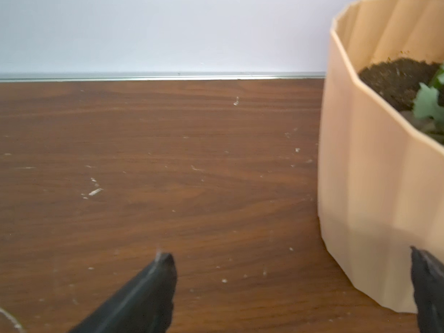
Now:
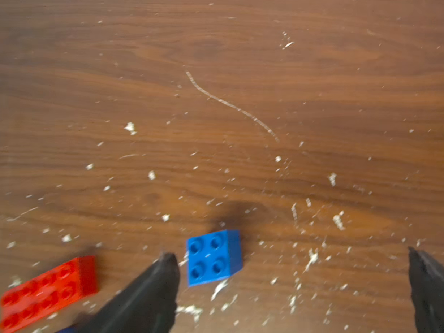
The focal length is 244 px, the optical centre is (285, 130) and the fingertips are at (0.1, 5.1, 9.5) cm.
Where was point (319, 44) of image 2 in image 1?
[133, 188]
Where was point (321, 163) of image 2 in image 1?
out of view
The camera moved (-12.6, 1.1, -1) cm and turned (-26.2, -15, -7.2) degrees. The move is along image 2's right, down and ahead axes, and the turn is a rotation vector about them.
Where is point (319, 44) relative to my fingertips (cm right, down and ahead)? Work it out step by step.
In image 1: (133, 188)
Lens distortion: small
Without the rotation = (133, 188) rotated by (26.2, 15, 7.2) degrees = (211, 60)
Disparity in x = 211 - 319 = -108 px
Pixels from centre = 211 - 285 = -74 px
Depth = (focal length × move right - pixels from centre × move ahead) / disparity = (244 × (-12.6) - (-74) × (-1)) / (-108) = (-3074.4 - 74) / (-108) = -3148.4 / (-108) = 29.2 cm
Right of the camera ≈ 4.1 cm
Down from the camera ≈ -9.5 cm
From the fingertips = (right, down, depth) - fingertips = (4.1, -9.5, 29.2) - (0.1, 5.1, 9.5) = (4.0, -14.6, 19.7) cm
Would closing now pinch that exact spot? no
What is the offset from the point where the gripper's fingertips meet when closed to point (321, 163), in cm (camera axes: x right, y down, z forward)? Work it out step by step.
In image 1: out of view, so can't triangulate
Estimated depth ≈ 24.2 cm
Right of the camera ≈ 3.5 cm
Down from the camera ≈ 3.1 cm
From the fingertips = (right, down, depth) - fingertips = (3.5, 3.1, 24.2) - (0.1, 5.1, 9.5) = (3.4, -2.0, 14.7) cm
Would closing now pinch that exact spot? no
